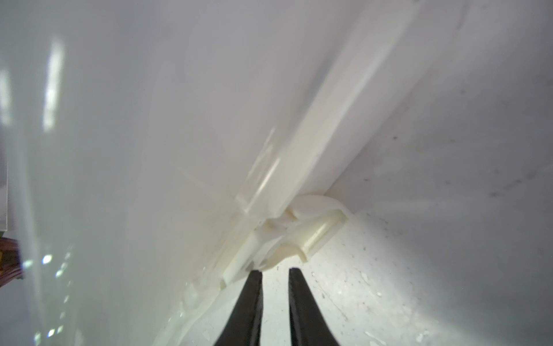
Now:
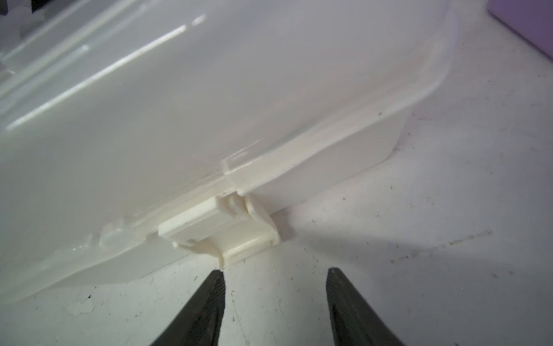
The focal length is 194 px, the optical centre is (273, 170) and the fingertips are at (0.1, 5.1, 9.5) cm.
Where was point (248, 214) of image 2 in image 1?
[298, 220]
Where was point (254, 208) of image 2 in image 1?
[300, 212]
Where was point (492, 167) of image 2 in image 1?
out of view
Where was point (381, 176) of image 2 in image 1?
[440, 81]
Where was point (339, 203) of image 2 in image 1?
[390, 146]
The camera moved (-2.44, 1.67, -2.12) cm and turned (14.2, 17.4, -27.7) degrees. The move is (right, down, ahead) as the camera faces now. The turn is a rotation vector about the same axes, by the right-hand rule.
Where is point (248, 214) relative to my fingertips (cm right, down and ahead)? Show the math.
Same point in image 1: (298, 220)
Lens distortion: small
Without the rotation = (298, 220) rotated by (-14.2, -17.4, 27.7) degrees = (197, 268)
Disparity in y = 268 - 214 = 54 px
Pixels from centre = 268 - 170 = 98 px
Depth = (focal length * move down - pixels from centre * move ahead) / disparity = (194 * 1.67 - 98 * (-2.12)) / 54 = (323.98 - (-207.76)) / 54 = 531.74 / 54 = 9.8 cm
Right of the camera = (x - centre x) * depth / focal length = (248 - 273) * 9.8 / 194 = -1.3 cm
Down from the camera = (y - centre y) * depth / focal length = (214 - 170) * 9.8 / 194 = 2.2 cm
From the fingertips = (right, down, depth) - fingertips = (-1.3, 2.2, 9.8) - (0.1, 5.1, 9.5) = (-1.4, -2.9, 0.3) cm
Would closing now pinch that exact spot? no
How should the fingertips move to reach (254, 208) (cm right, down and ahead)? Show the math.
Same point in image 1: (300, 212)
Lens distortion: small
Without the rotation = (300, 212) rotated by (-14.2, -17.4, 27.7) degrees = (204, 260)
Disparity in y = 260 - 208 = 52 px
Pixels from centre = 260 - 170 = 90 px
Depth = (focal length * move down - pixels from centre * move ahead) / disparity = (194 * 1.67 - 90 * (-2.12)) / 52 = (323.98 - (-190.8)) / 52 = 514.78 / 52 = 9.9 cm
Right of the camera = (x - centre x) * depth / focal length = (254 - 273) * 9.9 / 194 = -1.0 cm
Down from the camera = (y - centre y) * depth / focal length = (208 - 170) * 9.9 / 194 = 1.9 cm
From the fingertips = (right, down, depth) - fingertips = (-1.0, 1.9, 9.9) - (0.1, 5.1, 9.5) = (-1.1, -3.2, 0.4) cm
Would closing now pinch that exact spot? no
